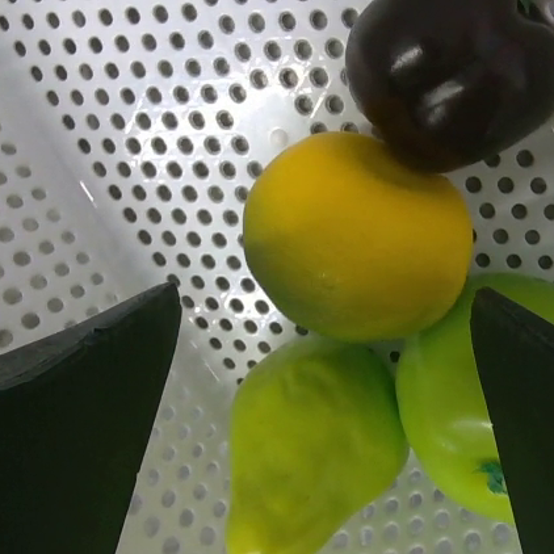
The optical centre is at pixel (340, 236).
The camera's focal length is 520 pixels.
(1) Express the dark plum's location in a fingertip-centered frame whose axes match the camera (x right, y down, z forward). Units: centimetres.
Solution: 3.6, -6.8, -1.2
(2) Taking the point where the gripper's fingers meet when closed as the origin, give the x, y, z location of the yellow-orange citrus in centimetres along the camera axes, x right, y down, z forward.
Solution: 1.0, -1.9, -0.6
